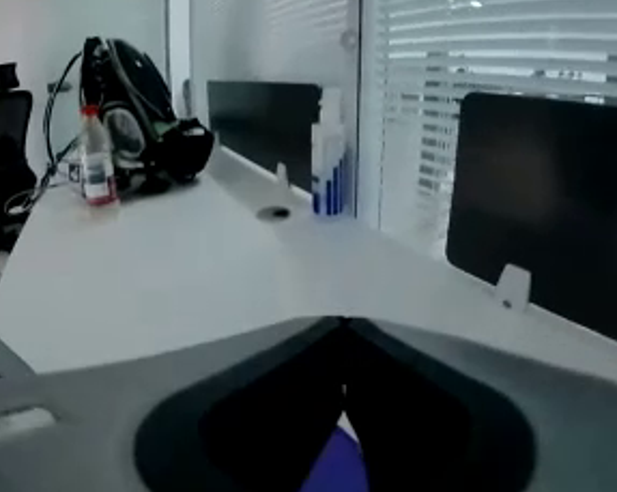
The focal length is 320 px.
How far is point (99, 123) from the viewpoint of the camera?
537 mm

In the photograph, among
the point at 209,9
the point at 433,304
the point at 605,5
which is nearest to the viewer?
the point at 605,5

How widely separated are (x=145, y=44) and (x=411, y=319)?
2.366 metres

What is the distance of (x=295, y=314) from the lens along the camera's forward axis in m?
0.381

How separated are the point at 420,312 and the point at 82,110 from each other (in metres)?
0.640

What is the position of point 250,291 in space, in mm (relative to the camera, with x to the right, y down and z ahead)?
(-73, 58, 421)

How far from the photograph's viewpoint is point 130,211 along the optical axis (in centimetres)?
63.7

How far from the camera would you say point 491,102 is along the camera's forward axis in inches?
11.28

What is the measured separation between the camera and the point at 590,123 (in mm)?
212

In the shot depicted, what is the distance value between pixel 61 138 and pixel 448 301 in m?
2.485

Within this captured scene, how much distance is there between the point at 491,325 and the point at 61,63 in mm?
2538

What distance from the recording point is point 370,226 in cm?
56.1

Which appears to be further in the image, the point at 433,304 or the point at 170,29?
the point at 170,29

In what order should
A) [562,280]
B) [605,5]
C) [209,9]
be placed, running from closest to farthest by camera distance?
[605,5] < [562,280] < [209,9]

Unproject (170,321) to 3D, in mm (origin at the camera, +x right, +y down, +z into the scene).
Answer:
(-155, 89, 372)

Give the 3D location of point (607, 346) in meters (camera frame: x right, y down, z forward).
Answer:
(0.293, 0.124, 0.260)

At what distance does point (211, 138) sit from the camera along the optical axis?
2.582ft

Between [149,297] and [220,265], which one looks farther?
[220,265]

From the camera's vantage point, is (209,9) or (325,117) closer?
(325,117)

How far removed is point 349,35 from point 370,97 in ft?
0.379

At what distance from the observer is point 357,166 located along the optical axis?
1.809 ft

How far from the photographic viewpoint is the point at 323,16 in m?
0.509

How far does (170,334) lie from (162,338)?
10 mm
